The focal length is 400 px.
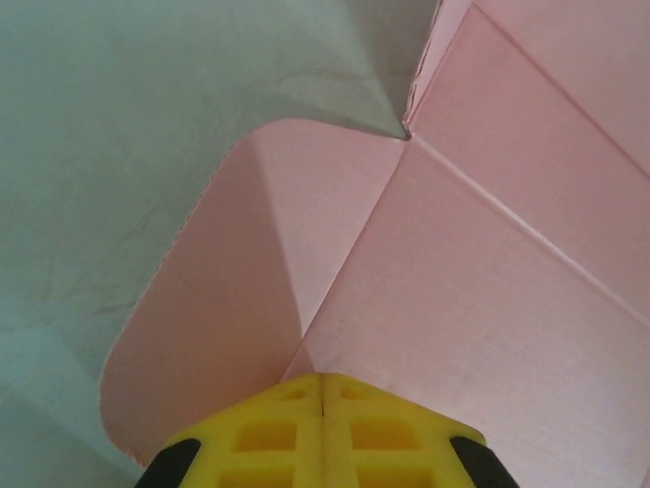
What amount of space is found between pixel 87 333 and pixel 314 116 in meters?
0.066

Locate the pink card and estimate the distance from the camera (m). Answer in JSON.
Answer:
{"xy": [488, 306], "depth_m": 0.104}

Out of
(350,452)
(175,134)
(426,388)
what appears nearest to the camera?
(350,452)

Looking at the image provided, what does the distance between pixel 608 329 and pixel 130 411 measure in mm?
138

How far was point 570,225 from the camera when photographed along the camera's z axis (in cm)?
11.4

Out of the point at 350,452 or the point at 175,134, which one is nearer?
the point at 350,452

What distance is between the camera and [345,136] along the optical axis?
9.0cm

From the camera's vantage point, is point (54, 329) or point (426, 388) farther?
point (426, 388)

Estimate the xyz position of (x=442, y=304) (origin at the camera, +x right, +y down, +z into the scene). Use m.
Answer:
(0.031, 0.015, 0.100)

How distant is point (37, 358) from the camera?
0.248 feet

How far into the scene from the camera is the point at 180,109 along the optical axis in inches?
3.18

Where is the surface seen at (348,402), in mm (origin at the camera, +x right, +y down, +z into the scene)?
(6, 29, 75)

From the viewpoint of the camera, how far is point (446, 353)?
103 mm

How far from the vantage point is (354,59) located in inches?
3.64

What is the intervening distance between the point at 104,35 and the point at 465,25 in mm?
84

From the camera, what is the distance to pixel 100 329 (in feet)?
0.259

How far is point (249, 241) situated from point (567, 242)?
0.298ft

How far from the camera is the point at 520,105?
10.8cm
